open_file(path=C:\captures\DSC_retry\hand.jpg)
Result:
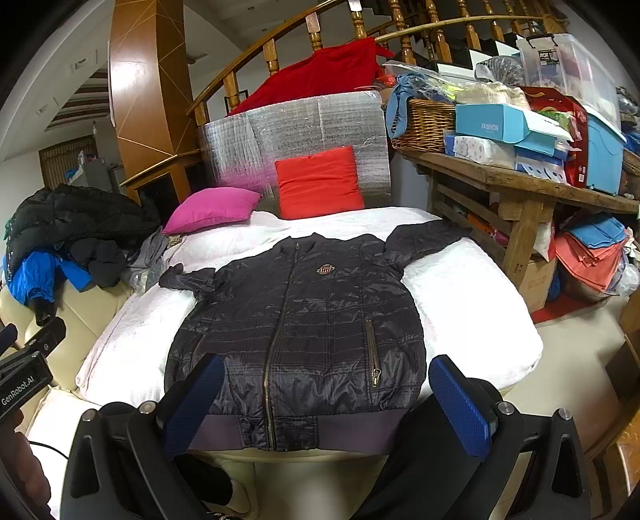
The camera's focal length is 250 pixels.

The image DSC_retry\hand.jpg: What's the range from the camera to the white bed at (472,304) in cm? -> 46.6 centimeters.
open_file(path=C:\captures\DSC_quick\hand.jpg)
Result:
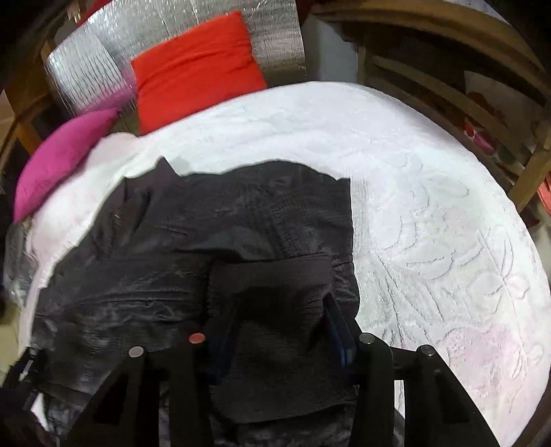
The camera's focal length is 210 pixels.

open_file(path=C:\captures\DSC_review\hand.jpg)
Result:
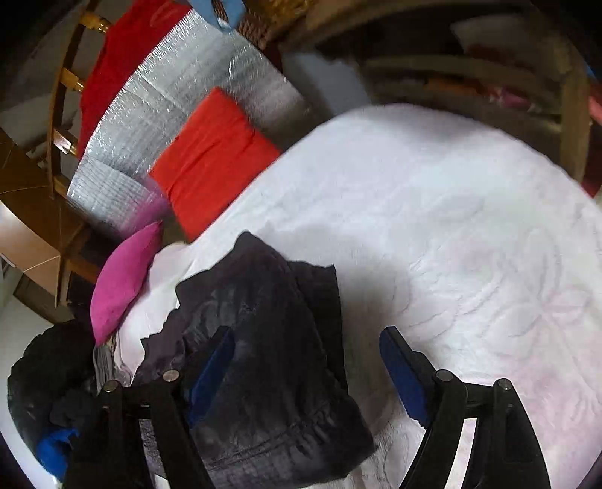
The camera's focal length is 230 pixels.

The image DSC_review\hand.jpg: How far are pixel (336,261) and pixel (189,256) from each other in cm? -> 46.9 centimeters.
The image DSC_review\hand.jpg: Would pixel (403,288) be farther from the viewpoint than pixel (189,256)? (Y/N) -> N.
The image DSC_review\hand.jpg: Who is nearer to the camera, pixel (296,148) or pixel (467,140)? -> Pixel (467,140).
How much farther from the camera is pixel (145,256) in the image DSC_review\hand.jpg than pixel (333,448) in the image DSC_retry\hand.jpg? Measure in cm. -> 28.2 centimeters.
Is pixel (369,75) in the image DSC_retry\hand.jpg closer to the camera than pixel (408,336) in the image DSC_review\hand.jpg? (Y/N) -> N.
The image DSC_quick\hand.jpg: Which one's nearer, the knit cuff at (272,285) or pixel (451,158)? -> The knit cuff at (272,285).
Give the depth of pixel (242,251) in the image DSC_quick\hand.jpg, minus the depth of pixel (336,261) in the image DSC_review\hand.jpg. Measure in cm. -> -11.9 centimeters.
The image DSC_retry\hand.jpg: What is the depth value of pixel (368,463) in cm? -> 55.9 centimeters.
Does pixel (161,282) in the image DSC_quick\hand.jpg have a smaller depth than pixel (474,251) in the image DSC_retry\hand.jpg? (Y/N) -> Y.
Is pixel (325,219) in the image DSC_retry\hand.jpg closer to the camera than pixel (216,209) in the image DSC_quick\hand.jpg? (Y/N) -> N.
